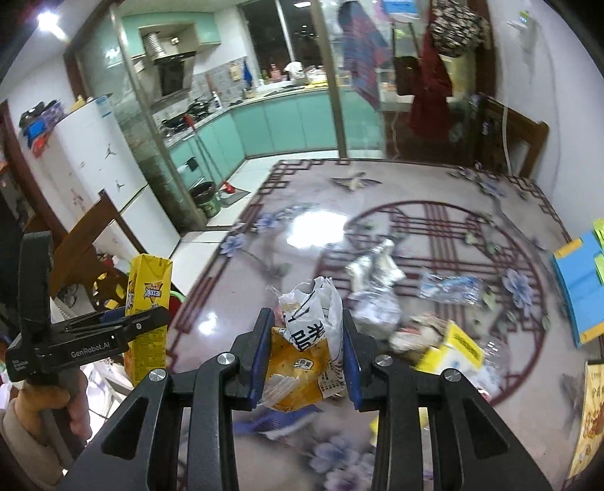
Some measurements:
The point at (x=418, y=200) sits forty-seven centimetres from the camera.
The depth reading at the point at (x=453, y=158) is ninety-three centimetres.
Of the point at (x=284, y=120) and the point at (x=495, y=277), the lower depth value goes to the point at (x=495, y=277).
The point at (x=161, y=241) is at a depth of one hundred sixty-five centimetres.
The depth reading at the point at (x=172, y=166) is one hundred forty-six centimetres.
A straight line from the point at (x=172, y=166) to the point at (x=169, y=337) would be one hundred fifty-six centimetres long.
